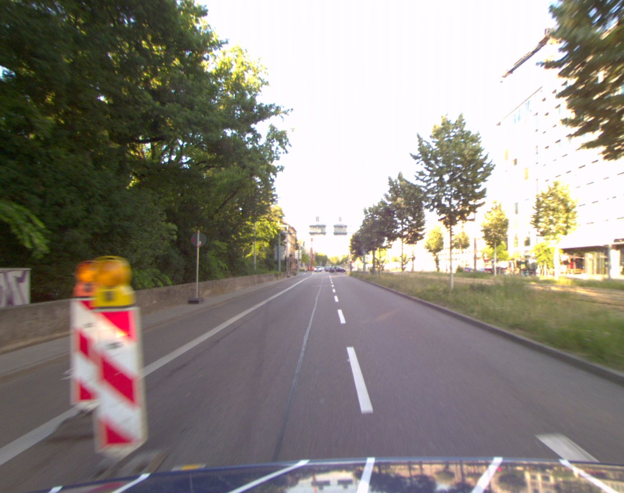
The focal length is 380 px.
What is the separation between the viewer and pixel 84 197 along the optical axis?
10.6 metres

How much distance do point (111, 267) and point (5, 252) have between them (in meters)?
2.68

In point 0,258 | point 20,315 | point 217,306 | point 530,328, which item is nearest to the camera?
point 530,328

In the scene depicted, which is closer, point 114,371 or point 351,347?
point 114,371

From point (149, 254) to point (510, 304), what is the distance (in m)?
11.7

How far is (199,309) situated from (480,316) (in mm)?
10648

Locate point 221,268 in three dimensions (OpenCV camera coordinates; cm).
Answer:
(-533, 147, 2472)

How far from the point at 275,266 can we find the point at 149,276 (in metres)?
36.8

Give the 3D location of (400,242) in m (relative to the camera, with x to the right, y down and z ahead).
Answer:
(6.19, -0.27, 24.85)

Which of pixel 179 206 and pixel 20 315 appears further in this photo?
pixel 179 206

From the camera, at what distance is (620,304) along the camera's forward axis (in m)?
11.0

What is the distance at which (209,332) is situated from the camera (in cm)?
1020

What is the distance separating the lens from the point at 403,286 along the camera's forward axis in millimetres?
19846

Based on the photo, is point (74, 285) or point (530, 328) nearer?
point (530, 328)

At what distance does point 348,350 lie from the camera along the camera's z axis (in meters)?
7.19

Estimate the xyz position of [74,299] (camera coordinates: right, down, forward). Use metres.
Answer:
(-5.89, 1.39, 10.64)

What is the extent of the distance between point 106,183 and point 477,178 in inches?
498

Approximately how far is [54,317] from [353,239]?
48380mm

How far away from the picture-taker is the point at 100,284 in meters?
12.5

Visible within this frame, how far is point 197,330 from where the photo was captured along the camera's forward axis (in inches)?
424

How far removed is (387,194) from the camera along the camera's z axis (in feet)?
82.2

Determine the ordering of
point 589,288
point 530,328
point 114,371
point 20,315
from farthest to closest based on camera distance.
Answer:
1. point 589,288
2. point 20,315
3. point 530,328
4. point 114,371

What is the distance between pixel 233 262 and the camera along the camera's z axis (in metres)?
28.6
